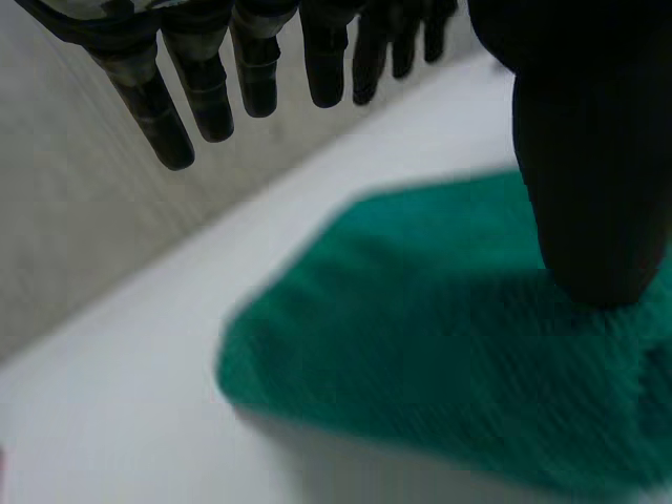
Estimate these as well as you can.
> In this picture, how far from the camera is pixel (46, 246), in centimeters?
approx. 56 cm
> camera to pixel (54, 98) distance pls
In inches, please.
approx. 21 in
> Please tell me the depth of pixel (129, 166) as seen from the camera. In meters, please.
approx. 0.60 m
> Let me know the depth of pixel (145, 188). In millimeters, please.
approx. 616 mm
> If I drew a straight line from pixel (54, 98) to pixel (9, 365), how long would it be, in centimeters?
approx. 37 cm
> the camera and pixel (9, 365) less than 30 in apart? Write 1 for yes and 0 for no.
1
